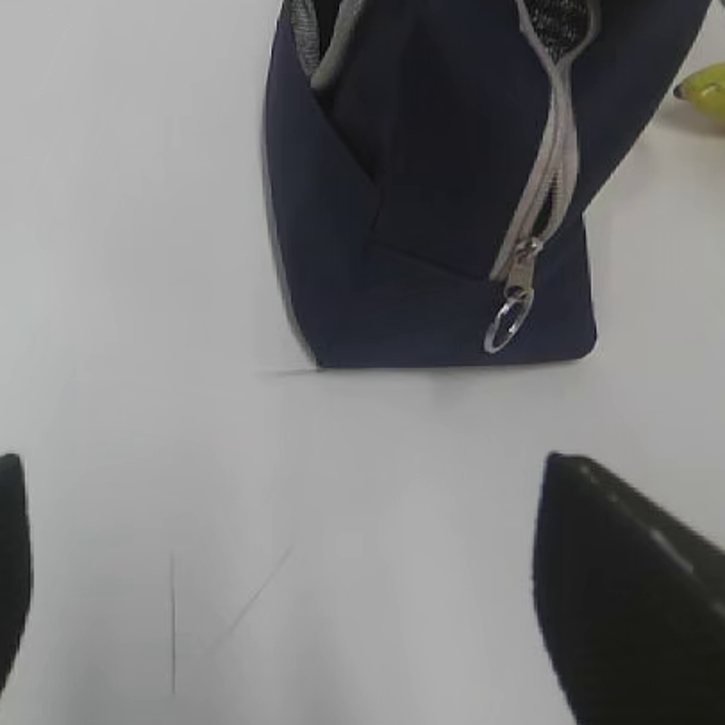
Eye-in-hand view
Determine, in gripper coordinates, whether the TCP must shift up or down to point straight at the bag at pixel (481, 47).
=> Up.
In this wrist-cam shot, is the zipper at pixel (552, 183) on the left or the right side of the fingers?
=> Right.
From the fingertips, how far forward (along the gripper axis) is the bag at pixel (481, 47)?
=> 20.9 centimetres.
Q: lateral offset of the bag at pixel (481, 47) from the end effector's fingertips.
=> Right: 7.5 centimetres.
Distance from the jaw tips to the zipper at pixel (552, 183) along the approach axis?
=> 20.0 centimetres.
